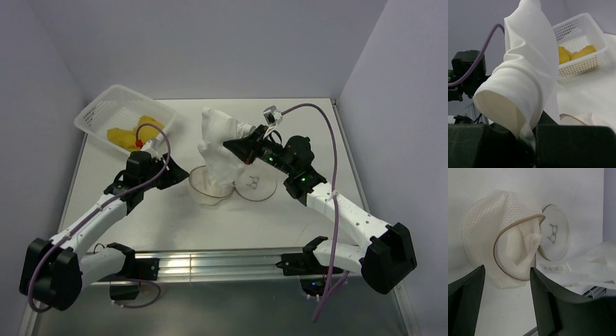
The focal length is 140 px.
Distance from the claw tips to the round lid at column 555, row 232 is estimated at 29.5 centimetres.
Straight-line range from the fingertips to the bag at column 481, row 234: 12.9 centimetres.
